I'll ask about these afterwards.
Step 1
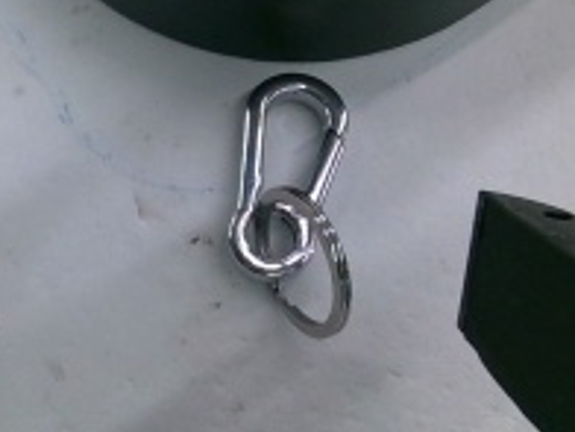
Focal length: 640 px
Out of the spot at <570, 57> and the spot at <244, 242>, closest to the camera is the spot at <244, 242>.
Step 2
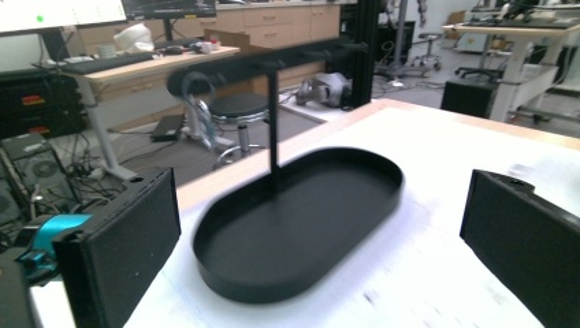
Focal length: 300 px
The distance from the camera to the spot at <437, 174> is 45.1 cm.
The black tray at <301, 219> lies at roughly 37.0 cm from the camera.
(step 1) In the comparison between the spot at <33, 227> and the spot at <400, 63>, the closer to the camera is the spot at <33, 227>.
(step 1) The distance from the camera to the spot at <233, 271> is 13.9 cm.
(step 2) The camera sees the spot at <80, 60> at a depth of 132.8 cm.
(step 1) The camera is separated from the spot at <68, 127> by 14.2 cm.
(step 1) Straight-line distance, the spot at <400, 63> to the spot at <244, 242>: 5.9 cm.
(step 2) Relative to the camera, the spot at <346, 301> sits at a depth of 26.8 cm.
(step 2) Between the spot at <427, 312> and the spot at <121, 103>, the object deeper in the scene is the spot at <121, 103>.
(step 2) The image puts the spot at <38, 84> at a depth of 205.0 cm.
